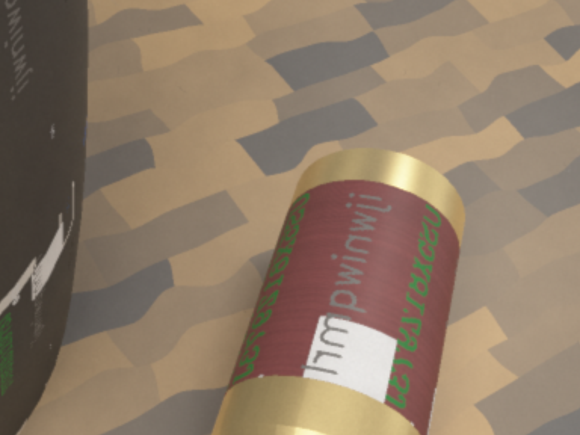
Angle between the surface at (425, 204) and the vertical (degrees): 69 degrees
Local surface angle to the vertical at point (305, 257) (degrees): 49 degrees
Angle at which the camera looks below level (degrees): 51 degrees
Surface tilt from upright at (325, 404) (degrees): 83 degrees
